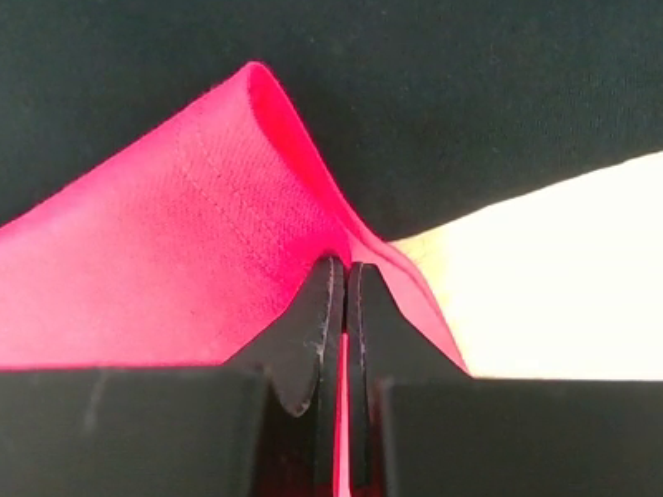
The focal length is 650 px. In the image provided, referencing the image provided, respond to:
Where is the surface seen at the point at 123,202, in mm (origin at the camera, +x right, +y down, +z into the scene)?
(-52, -12, 165)

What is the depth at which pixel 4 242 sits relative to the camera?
183 mm

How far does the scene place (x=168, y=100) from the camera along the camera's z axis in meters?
0.183

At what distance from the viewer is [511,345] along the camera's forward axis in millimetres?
232

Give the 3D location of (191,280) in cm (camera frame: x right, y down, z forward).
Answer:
(-3.5, 0.8, 16.7)

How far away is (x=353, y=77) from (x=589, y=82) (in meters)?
0.059

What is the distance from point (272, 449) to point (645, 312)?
213mm

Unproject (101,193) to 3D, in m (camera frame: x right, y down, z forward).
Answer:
(-0.059, -0.014, 0.168)

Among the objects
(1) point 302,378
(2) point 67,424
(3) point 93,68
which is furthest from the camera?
(3) point 93,68

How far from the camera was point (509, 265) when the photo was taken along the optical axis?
0.228m

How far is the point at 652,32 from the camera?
14.6 centimetres

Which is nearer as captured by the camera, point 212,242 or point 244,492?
point 244,492

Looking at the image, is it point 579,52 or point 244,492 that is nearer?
point 244,492

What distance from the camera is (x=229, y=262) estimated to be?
161 millimetres

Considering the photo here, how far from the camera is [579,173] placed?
0.170 metres

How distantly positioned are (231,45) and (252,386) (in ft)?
0.498

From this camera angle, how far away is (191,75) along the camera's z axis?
18.0 centimetres

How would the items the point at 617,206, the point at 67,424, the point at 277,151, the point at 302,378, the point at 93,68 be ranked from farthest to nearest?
the point at 617,206 → the point at 93,68 → the point at 277,151 → the point at 302,378 → the point at 67,424

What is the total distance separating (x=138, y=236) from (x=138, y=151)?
0.070ft

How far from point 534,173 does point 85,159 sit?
127 mm

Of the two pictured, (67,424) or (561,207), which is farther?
(561,207)

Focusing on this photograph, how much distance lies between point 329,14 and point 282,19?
13 mm

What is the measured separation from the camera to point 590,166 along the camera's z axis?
0.547 ft
